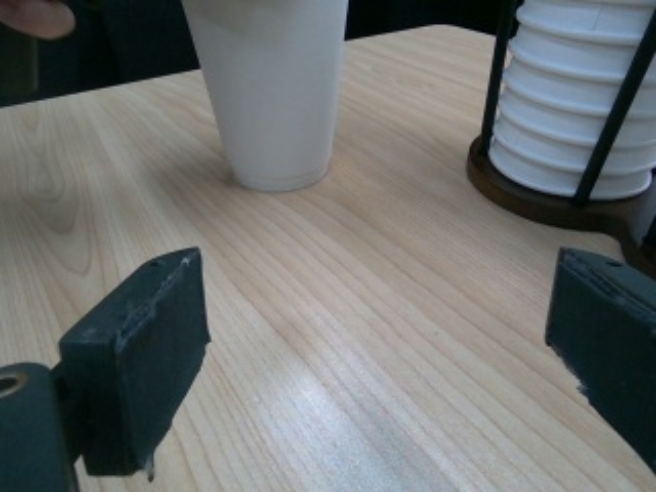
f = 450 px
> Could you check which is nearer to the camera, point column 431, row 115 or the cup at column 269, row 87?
cup at column 269, row 87
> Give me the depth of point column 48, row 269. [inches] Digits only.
8.2
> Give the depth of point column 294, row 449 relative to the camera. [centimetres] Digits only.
13.8
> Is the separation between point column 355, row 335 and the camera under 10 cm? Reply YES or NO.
NO
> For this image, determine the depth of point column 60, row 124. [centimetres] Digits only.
34.1
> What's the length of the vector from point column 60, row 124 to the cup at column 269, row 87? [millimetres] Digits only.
216
